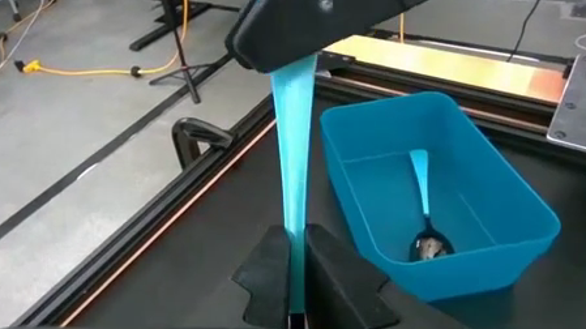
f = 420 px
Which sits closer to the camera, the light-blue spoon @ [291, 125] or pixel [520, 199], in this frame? the light-blue spoon @ [291, 125]
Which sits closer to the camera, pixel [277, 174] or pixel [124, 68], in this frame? pixel [277, 174]
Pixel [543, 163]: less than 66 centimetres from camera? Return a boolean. true
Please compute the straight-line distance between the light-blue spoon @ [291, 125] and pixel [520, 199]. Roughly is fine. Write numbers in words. twenty-eight centimetres
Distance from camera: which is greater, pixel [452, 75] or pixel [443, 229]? pixel [452, 75]
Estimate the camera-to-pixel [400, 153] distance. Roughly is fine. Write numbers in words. forty-five centimetres
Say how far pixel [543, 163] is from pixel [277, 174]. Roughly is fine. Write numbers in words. twenty-six centimetres
